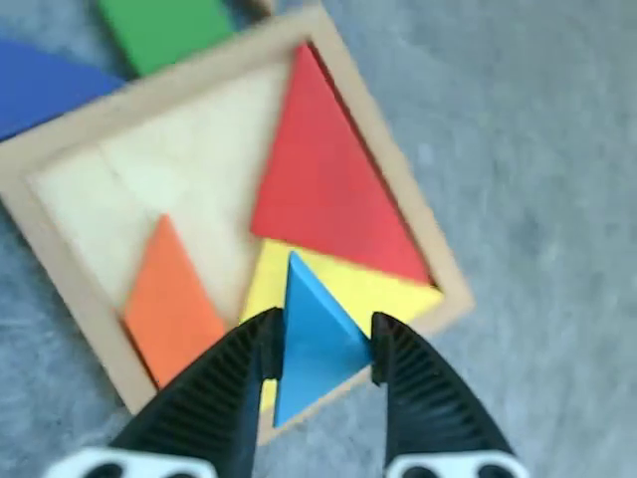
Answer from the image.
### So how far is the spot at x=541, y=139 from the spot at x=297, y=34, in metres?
0.107 metres

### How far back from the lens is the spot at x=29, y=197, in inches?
5.3 inches

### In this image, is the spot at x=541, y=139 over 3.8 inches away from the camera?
yes

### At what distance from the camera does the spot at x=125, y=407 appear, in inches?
5.8 inches

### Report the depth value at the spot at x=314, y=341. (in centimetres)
11.1 centimetres

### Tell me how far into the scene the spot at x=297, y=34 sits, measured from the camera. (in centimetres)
15.2 centimetres

